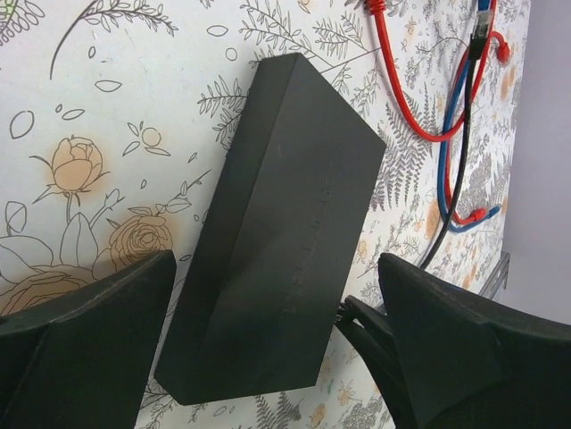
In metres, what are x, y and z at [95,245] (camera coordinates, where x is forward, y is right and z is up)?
(0.130, -0.068, -0.010)

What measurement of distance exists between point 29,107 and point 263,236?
3.80 inches

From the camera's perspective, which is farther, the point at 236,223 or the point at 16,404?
the point at 236,223

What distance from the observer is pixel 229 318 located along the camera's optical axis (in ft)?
0.497

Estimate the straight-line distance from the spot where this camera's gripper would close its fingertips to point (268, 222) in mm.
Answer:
19

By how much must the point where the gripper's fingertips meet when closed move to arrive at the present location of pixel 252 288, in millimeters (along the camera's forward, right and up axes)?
(8, -11, -14)

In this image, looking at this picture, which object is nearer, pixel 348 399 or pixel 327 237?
pixel 327 237

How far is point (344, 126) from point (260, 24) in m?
0.065

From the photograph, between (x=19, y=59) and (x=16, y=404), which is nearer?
(x=16, y=404)

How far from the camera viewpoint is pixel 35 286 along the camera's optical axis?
117 millimetres

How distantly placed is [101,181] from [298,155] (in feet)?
0.275

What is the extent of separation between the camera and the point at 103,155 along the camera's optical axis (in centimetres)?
12.6

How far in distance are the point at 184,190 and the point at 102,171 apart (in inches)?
1.39

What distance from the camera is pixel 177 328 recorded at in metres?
0.155

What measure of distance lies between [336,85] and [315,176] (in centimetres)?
7.8

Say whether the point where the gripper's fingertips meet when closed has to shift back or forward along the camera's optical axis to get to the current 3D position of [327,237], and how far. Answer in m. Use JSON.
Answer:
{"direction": "forward", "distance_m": 0.044}

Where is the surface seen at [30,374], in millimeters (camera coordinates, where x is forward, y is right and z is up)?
(64, -46, -29)

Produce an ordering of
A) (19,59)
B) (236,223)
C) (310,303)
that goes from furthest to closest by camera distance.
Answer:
1. (310,303)
2. (236,223)
3. (19,59)

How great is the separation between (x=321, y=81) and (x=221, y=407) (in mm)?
179

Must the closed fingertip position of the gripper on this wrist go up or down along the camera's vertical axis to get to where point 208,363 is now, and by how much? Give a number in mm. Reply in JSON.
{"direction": "down", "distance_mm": 44}

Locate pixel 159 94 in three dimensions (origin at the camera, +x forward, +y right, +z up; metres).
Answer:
(0.137, -0.047, 0.049)

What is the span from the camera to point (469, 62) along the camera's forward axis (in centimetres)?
34.6

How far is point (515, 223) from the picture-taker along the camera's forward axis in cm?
70.8

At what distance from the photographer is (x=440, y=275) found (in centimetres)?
43.7

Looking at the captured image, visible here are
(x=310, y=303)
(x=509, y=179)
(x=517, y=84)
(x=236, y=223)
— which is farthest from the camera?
(x=509, y=179)

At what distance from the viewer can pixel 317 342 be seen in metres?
0.205

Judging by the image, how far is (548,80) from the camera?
1.929 ft
